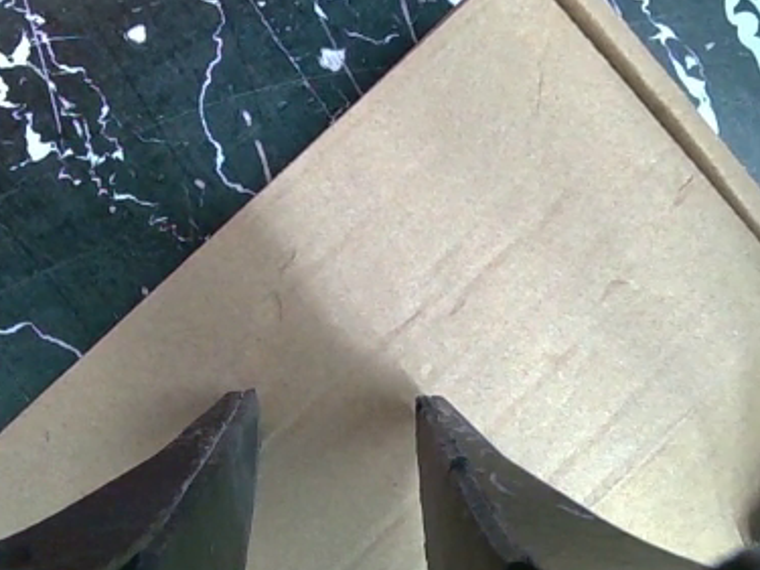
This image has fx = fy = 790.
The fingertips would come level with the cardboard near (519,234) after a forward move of 3 centimeters.
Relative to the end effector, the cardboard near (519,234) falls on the right.
